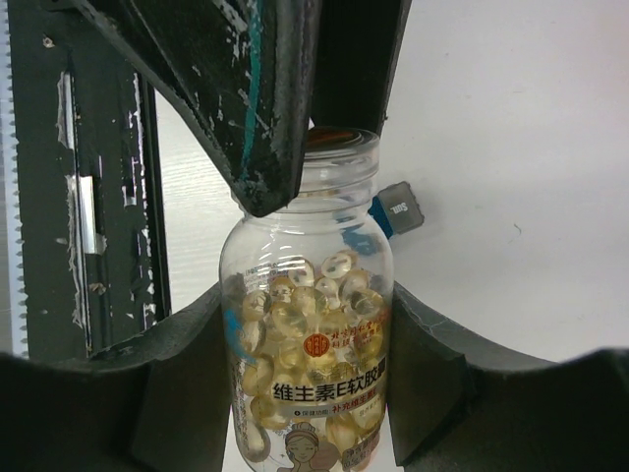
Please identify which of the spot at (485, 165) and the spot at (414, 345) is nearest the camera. spot at (414, 345)
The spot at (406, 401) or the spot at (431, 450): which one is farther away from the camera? spot at (406, 401)
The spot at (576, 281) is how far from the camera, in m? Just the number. 0.323
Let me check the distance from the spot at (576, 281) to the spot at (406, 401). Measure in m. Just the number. 0.299
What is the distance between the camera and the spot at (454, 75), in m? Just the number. 0.341
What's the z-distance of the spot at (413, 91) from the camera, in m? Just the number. 0.340
